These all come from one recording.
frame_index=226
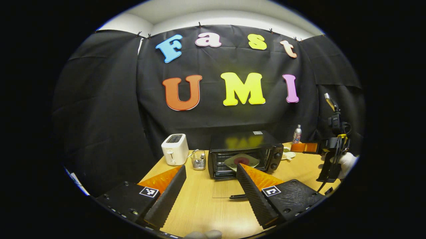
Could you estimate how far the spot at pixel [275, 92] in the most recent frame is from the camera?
Roughly 70.2 centimeters.
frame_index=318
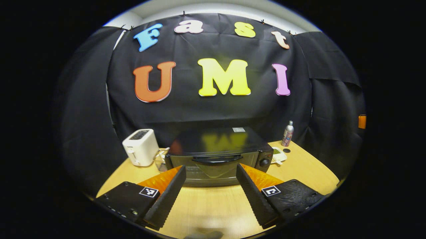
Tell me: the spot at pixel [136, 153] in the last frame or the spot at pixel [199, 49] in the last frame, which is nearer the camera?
The spot at pixel [136, 153] in the last frame, by the look of it.
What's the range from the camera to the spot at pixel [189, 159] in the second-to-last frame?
60.9 centimeters or so.
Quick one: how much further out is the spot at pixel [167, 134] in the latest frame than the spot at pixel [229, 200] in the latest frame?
I'd say 37.4 centimeters.
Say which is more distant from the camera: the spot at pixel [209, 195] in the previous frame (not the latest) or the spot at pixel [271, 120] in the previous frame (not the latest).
That's the spot at pixel [271, 120] in the previous frame (not the latest).
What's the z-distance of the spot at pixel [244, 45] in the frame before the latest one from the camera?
That's 65.4 centimeters.
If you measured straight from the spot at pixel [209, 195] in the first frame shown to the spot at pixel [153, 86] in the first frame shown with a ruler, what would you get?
About 86.7 centimeters.
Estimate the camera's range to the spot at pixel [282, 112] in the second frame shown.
Maybe 66.9 centimeters.
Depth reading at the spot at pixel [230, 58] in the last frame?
58.2 centimeters.
